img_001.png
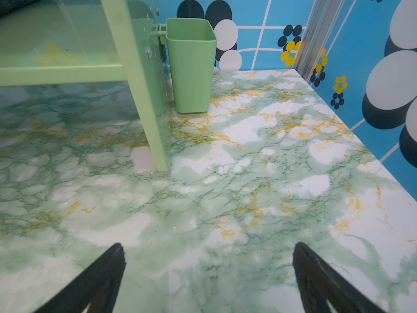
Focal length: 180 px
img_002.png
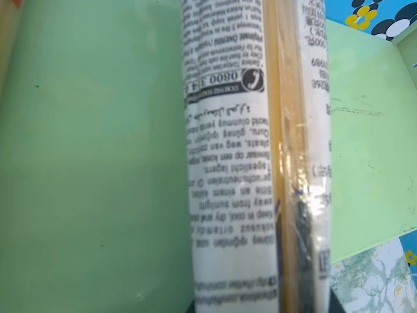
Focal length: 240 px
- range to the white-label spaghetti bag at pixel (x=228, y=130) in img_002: 2.6 inches.
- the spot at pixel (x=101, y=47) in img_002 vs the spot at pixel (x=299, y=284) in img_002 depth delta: 2.7 inches.
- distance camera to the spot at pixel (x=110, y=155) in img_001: 8.9 inches.
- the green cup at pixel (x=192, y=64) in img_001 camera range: 8.5 inches.
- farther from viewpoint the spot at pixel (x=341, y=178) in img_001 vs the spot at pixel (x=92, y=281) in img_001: The spot at pixel (x=341, y=178) in img_001.
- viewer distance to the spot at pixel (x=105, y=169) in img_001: 8.4 inches.
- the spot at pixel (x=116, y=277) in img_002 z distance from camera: 4.1 inches.
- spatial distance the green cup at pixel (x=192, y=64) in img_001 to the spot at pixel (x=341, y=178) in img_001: 8.9 inches.
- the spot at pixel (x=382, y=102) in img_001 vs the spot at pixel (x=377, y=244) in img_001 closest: The spot at pixel (x=377, y=244) in img_001.
